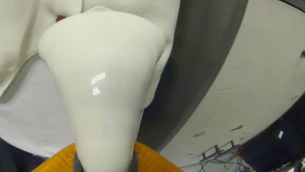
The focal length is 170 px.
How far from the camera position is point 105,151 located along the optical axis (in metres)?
0.10

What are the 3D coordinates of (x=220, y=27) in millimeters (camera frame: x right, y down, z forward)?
(65, -58, 139)

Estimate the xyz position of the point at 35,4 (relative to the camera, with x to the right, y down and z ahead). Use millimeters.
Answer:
(-103, -85, 110)

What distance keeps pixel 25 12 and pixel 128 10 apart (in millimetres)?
99

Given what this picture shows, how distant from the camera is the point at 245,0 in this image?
0.11 m

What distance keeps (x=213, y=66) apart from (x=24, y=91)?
232 millimetres

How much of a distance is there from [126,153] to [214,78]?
0.419ft

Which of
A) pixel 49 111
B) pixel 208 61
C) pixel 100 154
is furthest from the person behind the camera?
pixel 49 111

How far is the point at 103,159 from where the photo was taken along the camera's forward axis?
9.9 cm

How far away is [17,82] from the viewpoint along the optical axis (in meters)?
0.17

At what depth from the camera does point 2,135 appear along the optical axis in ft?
0.78

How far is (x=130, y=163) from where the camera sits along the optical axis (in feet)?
0.36

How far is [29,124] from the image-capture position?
222 mm

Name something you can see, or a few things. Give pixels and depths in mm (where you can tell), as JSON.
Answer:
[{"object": "garment steamer", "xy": [102, 96]}, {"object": "dark booth wall", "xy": [206, 33], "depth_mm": 155}, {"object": "pale cabinet", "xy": [269, 60]}]

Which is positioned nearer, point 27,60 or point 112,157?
point 112,157

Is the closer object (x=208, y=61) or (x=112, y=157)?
(x=112, y=157)

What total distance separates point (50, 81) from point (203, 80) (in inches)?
7.03

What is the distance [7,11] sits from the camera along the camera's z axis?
3.98 inches
